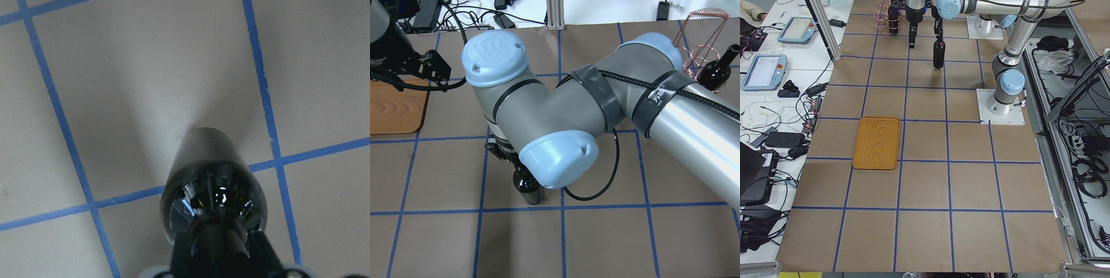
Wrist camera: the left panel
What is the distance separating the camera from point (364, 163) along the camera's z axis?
0.374 meters

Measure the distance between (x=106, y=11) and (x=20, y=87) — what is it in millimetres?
136

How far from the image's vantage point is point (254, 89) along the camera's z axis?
360mm

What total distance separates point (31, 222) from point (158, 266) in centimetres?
17.6

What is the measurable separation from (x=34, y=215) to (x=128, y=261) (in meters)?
0.135

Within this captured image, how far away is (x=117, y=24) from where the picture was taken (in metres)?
0.351

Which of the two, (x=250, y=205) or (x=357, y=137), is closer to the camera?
(x=250, y=205)

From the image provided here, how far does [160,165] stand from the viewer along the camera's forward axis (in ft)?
1.278

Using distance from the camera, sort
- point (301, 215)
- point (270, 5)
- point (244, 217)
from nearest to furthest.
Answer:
point (244, 217) < point (270, 5) < point (301, 215)

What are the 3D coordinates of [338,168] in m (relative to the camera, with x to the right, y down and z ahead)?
(0.189, 0.037, 0.377)

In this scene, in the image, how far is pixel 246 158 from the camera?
0.381 m

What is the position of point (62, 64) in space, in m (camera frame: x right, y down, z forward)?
(-0.140, -0.085, 0.366)

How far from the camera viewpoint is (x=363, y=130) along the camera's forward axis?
0.364 m

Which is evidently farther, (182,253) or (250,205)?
(250,205)

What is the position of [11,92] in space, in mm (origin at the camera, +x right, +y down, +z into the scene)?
(-204, -55, 377)

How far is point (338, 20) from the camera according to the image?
33.5 cm

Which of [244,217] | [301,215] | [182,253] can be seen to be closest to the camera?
[182,253]

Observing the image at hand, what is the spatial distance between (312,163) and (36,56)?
0.349 meters

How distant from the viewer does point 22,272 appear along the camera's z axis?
439 millimetres

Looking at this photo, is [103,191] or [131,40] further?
[103,191]

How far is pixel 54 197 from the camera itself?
16.07 inches

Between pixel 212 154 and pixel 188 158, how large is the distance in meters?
0.018

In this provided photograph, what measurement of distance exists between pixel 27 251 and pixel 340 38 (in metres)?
0.472
